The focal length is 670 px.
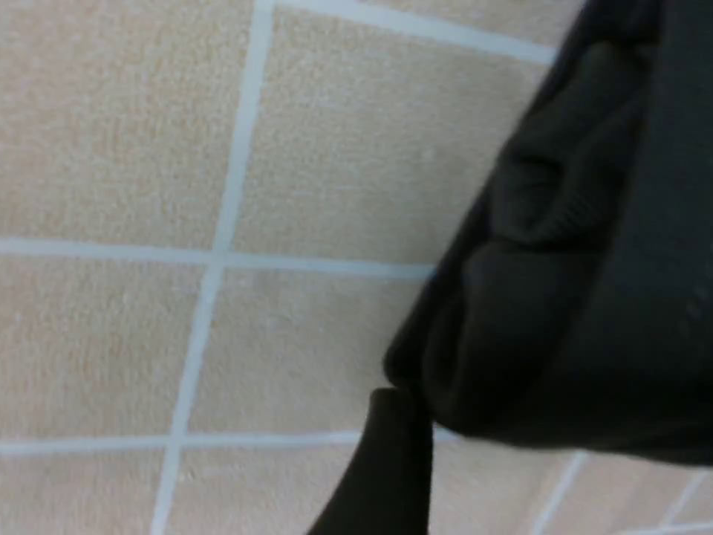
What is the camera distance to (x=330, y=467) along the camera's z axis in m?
0.134

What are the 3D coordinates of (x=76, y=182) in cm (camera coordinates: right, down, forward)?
(-3.7, -1.1, 8.9)

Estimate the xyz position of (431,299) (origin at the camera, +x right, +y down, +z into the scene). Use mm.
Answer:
(13, 6, 117)

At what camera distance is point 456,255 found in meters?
0.113

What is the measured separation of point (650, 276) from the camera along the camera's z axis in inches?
3.58

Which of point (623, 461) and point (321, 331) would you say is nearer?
point (321, 331)

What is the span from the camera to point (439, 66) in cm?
9.8

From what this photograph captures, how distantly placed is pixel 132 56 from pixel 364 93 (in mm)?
31

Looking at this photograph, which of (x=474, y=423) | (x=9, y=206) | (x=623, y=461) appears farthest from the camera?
(x=623, y=461)

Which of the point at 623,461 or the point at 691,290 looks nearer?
the point at 691,290

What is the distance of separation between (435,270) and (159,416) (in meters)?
0.053

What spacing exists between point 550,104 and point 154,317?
0.069 meters

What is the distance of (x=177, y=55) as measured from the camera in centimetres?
8.6

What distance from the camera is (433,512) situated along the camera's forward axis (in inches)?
6.04

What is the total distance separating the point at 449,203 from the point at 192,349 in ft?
0.158

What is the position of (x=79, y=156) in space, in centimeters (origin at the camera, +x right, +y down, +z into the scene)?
(-3.6, -1.5, 8.8)

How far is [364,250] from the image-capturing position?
0.358 feet

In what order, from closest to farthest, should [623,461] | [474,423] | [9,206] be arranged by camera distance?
[9,206] → [474,423] → [623,461]

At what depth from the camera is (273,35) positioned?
0.088m

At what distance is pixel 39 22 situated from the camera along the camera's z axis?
7.9cm

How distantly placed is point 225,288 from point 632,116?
0.212ft

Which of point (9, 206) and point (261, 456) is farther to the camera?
point (261, 456)

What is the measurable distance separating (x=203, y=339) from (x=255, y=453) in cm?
2.9
